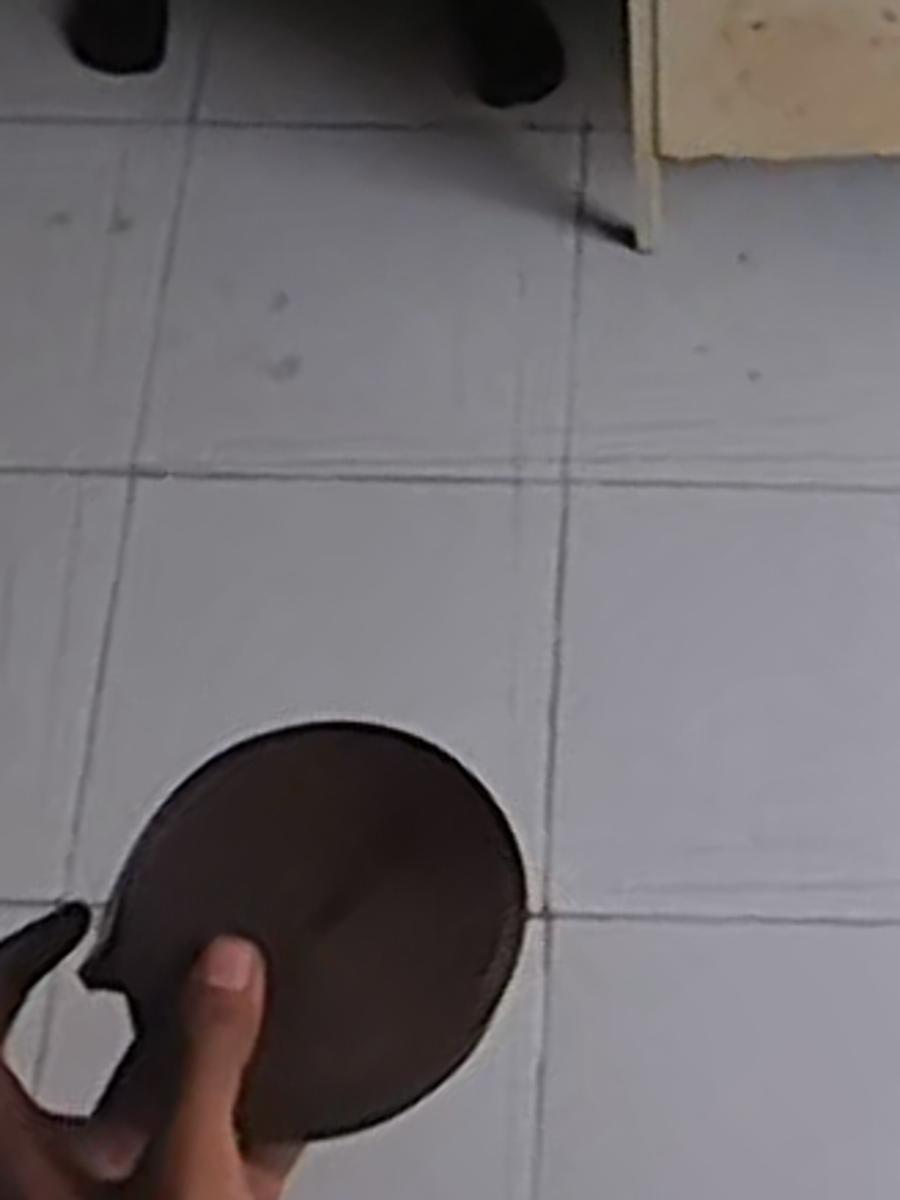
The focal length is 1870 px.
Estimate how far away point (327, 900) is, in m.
0.457
